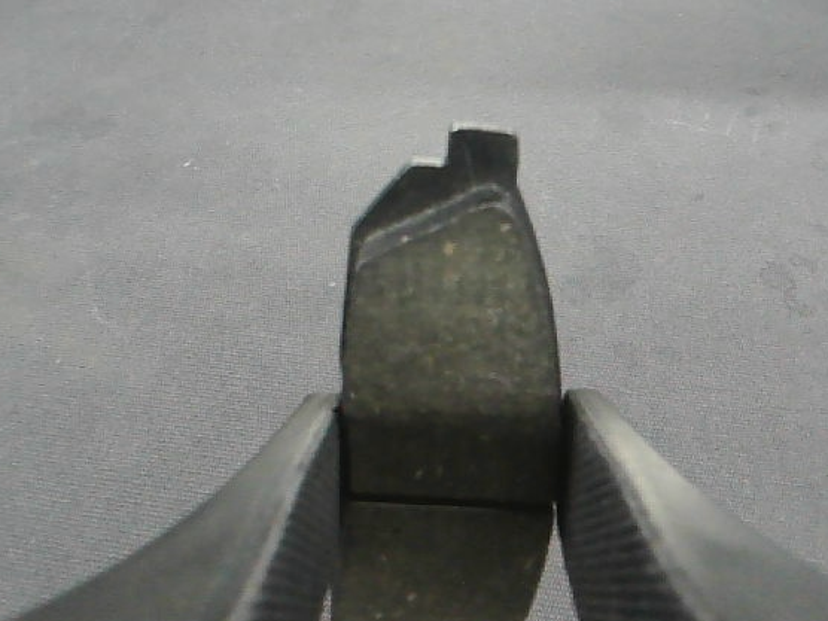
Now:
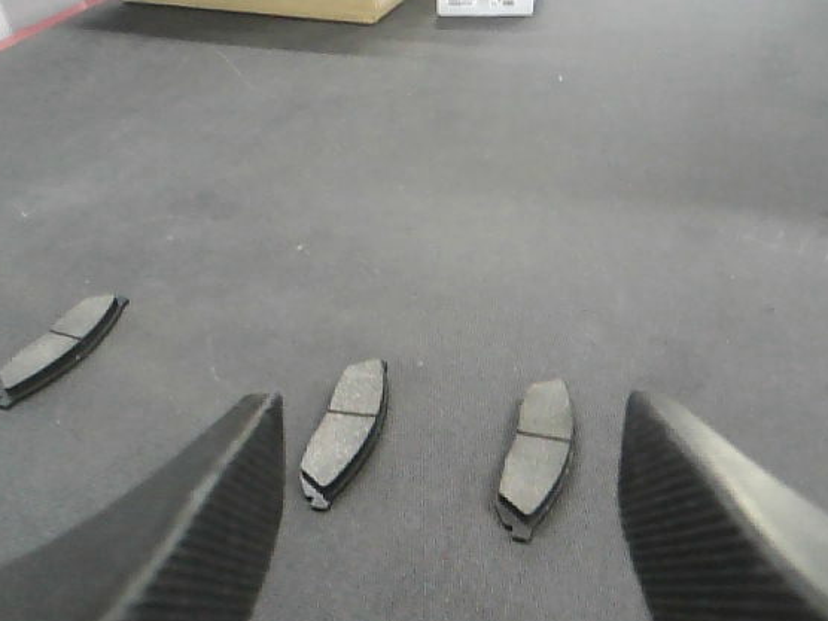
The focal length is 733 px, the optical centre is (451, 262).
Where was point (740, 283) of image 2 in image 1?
[668, 171]
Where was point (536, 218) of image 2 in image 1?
[451, 114]
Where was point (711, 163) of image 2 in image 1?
[632, 43]
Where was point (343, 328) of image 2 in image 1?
[243, 251]
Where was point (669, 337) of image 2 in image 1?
[597, 233]
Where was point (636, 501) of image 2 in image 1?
on the gripper
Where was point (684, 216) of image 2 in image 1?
[607, 103]
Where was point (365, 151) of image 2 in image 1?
[256, 50]
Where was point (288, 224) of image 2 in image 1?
[172, 138]
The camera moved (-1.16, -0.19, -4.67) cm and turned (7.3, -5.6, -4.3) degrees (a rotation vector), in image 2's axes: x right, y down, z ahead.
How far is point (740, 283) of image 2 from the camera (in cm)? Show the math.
Match in image 1: (668, 171)
Lens distortion: small
Without the rotation = (668, 171) rotated by (-7.3, 5.6, 4.3) degrees = (750, 283)
Parallax in x = 750 - 740 = 10 px
Pixels from centre = 750 - 451 = 299 px
Depth = (focal length * move right - pixels from centre * move ahead) / parallax = (733 * (-1.16) - 299 * (-4.67)) / 10 = (-850.28 - (-1396.33)) / 10 = 546.05 / 10 = 54.6 cm
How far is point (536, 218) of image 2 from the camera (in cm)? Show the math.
Match in image 1: (451, 114)
Lens distortion: small
Without the rotation = (451, 114) rotated by (-7.3, 5.6, 4.3) degrees = (530, 212)
Parallax in x = 530 - 536 = -6 px, too small to triangulate
Depth by eye ≈ 64.6 cm
